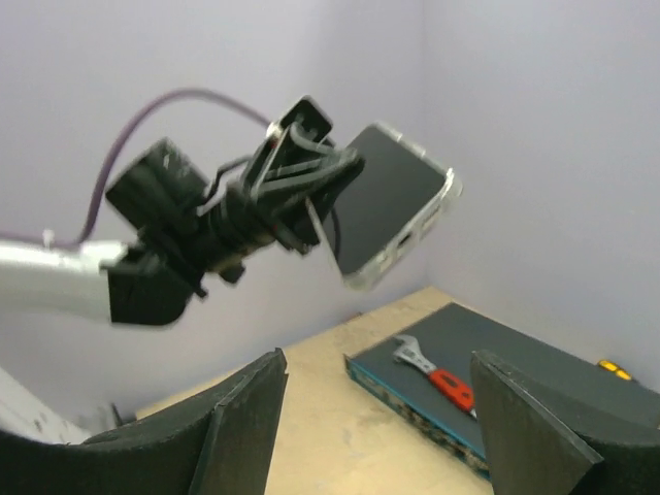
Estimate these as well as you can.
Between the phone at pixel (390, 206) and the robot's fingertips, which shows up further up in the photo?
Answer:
The phone at pixel (390, 206) is further up in the photo.
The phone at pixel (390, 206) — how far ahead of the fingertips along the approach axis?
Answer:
8.6 centimetres or so.
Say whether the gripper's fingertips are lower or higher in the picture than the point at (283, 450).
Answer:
In the picture, the gripper's fingertips appear higher than the point at (283, 450).
